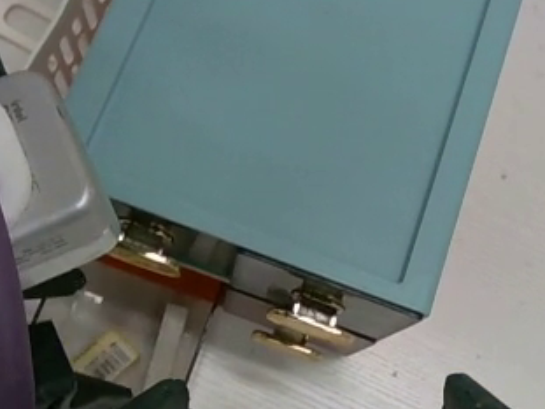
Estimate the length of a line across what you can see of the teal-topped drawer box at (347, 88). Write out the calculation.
Real span ≈ 16.1 cm
Endpoints: (106, 17), (482, 129)
Span in the image = √((482 - 106)² + (129 - 17)²) = 392 px
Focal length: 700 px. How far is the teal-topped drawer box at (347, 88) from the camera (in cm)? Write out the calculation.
Distance from the camera = focal length × real span / span in the image = 700 × 16.1 / 392 = 28.8 cm
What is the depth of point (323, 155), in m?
0.284
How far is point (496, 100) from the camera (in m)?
0.472
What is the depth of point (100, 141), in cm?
26.5
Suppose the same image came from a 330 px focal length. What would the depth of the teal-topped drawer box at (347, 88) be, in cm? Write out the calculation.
Distance from the camera = focal length × real span / span in the image = 330 × 16.1 / 392 = 13.6 cm
